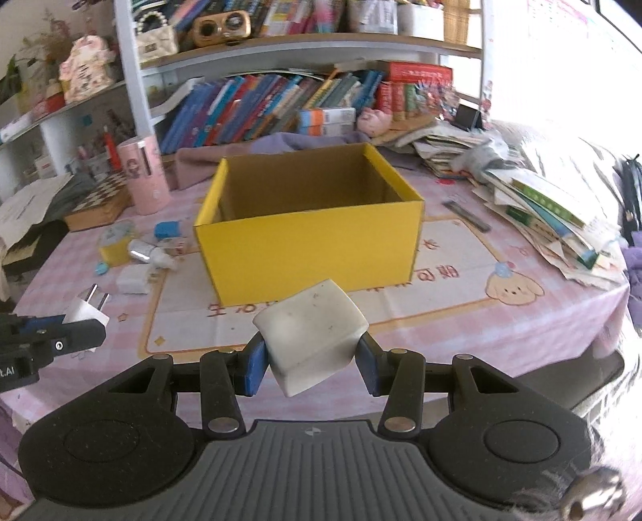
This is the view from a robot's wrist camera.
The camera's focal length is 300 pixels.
Question: Where along the depth axis is pixel (287,194), counting from the camera? No need to be exact.
Answer: The depth is 493 millimetres.

Question: Guess how far pixel (66,146) is from the lens. No need to be exact.
Answer: Roughly 721 millimetres from the viewpoint.

Question: Would pixel (449,327) be farther from the viewpoint than pixel (80,140)?
Answer: no

Question: Depth-wise, pixel (537,263) or pixel (139,346): which comes first?
Answer: Pixel (139,346) is nearer.

